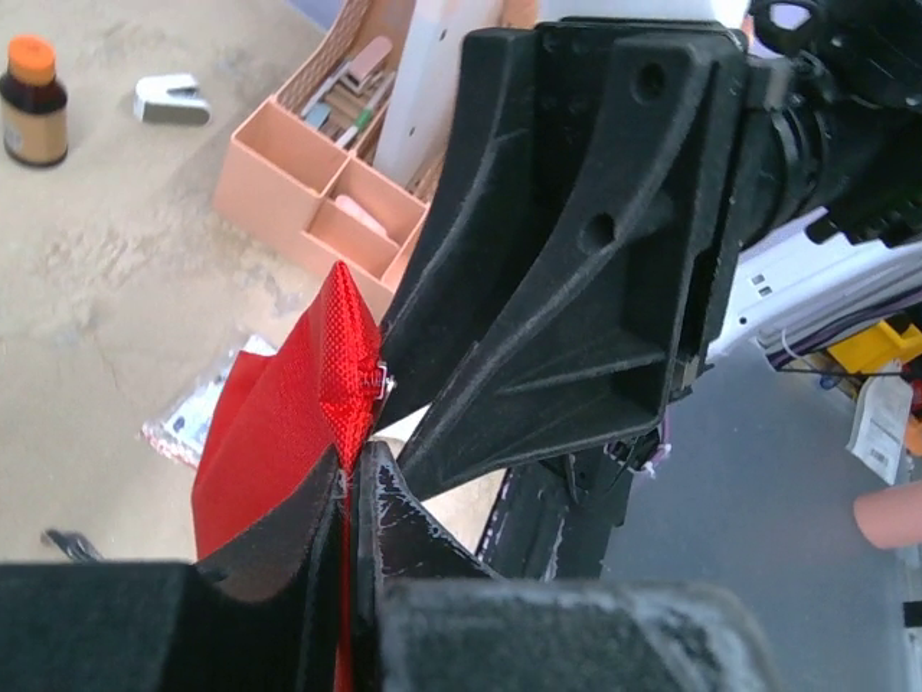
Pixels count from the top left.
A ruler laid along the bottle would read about 9.9 cm.
